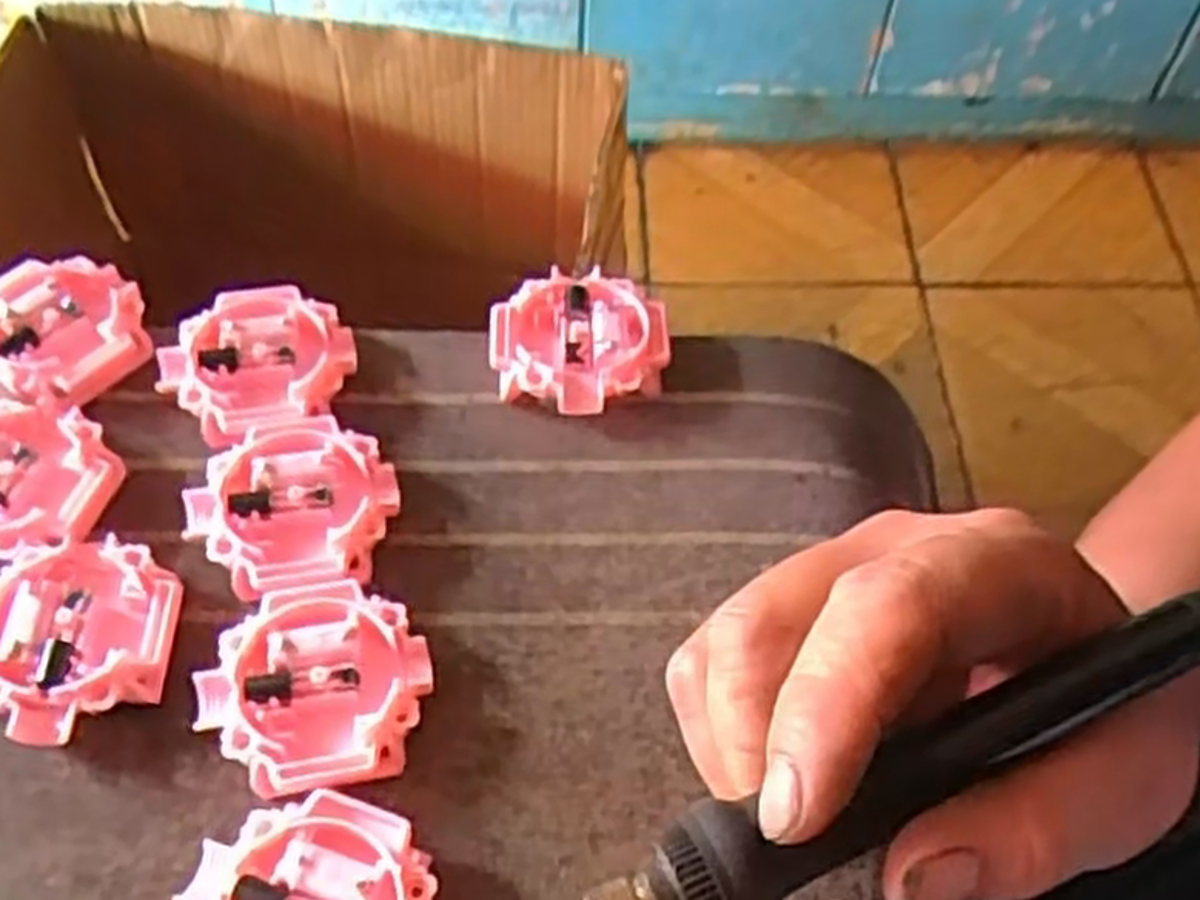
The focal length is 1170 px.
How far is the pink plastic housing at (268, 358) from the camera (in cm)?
34.8
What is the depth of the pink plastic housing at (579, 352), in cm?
35.3
